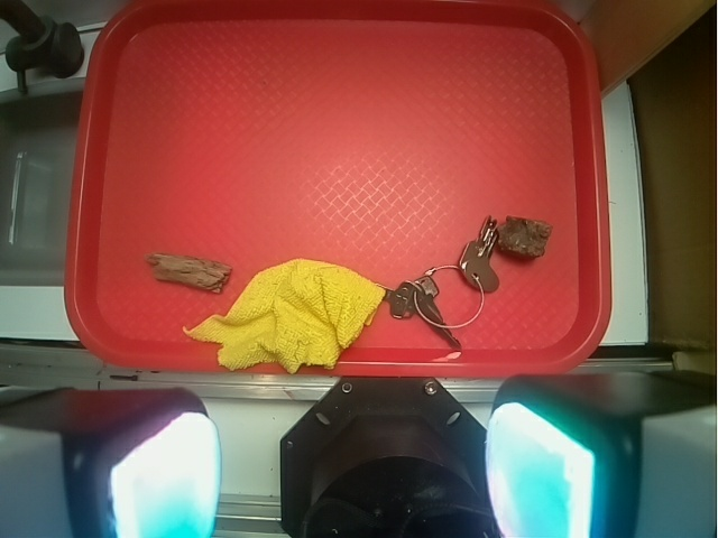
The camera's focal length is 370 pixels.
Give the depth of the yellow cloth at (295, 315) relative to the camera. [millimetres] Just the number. 263
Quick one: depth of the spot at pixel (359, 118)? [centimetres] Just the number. 29.4
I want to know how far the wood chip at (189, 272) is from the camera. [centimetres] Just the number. 28.1
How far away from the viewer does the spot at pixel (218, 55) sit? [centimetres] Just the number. 29.9
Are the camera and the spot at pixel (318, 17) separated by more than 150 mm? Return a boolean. True
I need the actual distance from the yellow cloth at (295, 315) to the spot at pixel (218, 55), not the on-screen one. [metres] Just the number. 0.226
